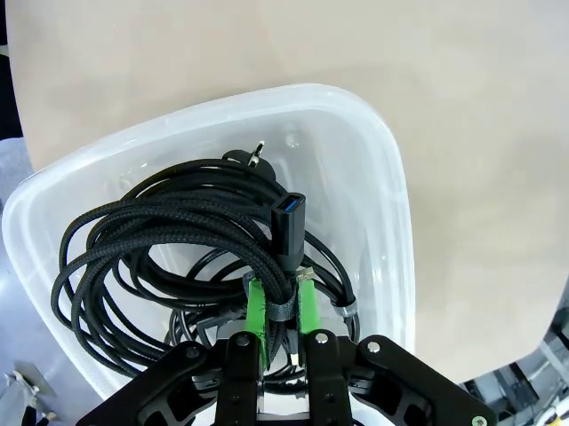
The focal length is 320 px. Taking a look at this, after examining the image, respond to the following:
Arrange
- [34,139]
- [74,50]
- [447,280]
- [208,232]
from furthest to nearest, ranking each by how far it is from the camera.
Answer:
1. [447,280]
2. [34,139]
3. [74,50]
4. [208,232]

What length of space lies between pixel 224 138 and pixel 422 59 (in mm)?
164

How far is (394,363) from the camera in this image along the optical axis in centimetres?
9.3

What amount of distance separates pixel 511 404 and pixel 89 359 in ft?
5.258

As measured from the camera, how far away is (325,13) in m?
0.197

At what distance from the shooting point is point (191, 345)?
0.102 meters

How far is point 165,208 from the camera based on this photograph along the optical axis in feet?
0.396

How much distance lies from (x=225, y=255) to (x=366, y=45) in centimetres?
19.4

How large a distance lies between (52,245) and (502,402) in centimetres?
176.7

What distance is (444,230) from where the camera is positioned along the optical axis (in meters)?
0.274

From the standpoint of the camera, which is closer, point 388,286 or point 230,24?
point 388,286

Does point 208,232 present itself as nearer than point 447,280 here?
Yes

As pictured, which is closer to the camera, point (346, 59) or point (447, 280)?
point (346, 59)

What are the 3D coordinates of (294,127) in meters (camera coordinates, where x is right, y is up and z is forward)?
(0.009, 0.066, 0.225)

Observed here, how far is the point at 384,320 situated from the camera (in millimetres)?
182

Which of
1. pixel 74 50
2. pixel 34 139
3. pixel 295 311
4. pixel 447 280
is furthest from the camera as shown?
pixel 447 280

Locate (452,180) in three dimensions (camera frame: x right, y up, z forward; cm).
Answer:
(14.8, 3.4, 25.4)

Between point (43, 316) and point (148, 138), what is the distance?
0.134m

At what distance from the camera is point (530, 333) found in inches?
14.15

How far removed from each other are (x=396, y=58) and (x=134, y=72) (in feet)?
0.644

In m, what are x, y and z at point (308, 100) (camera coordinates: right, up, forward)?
(0.010, 0.046, 0.118)

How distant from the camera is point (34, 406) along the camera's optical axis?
171.0cm

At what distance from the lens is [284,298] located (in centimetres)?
14.1
